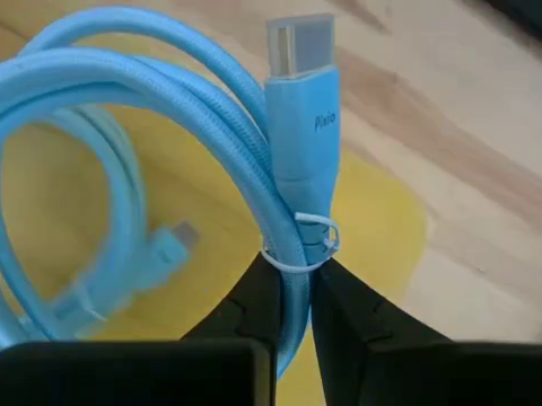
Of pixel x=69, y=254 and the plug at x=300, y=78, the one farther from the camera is pixel x=69, y=254.
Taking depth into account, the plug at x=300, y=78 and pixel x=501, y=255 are 21 centimeters apart.
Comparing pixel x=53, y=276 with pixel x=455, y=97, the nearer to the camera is pixel x=53, y=276.
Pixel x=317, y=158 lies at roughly 8 centimeters from the camera.
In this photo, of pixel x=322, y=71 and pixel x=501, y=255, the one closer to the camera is pixel x=322, y=71.
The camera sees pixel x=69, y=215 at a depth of 18 centimeters.
